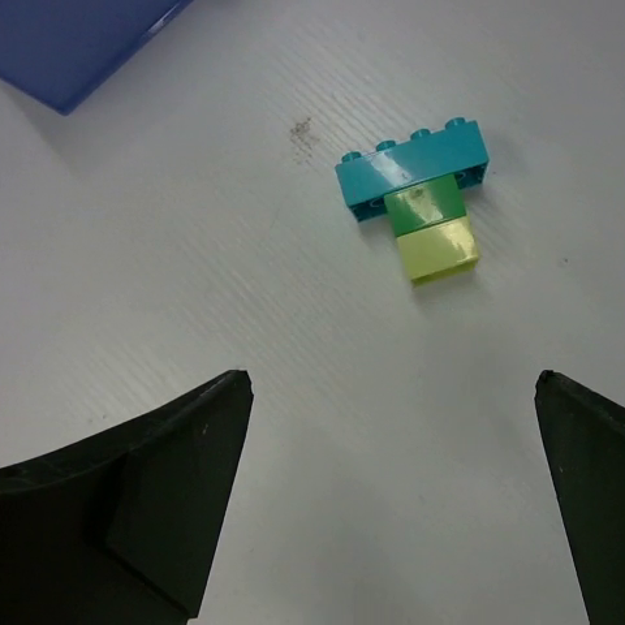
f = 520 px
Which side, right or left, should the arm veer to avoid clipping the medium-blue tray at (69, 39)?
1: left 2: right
2
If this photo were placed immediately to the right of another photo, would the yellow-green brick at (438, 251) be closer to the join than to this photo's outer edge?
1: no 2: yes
1
